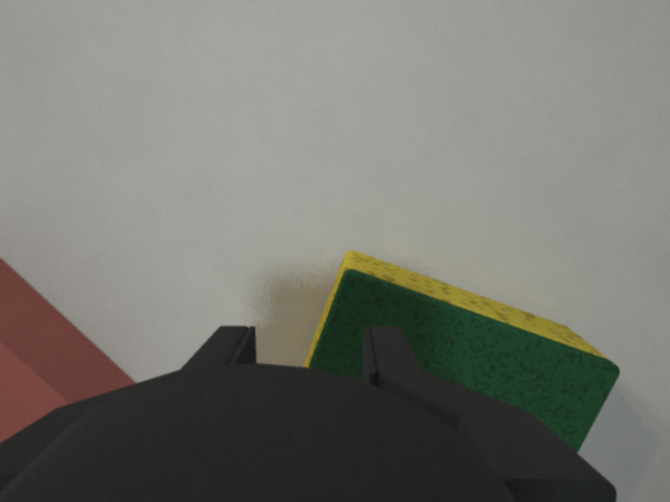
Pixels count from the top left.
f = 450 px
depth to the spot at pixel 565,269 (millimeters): 193
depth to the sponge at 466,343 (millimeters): 159
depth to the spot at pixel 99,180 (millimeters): 192
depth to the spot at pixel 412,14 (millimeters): 175
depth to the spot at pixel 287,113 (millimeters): 184
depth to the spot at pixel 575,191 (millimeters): 186
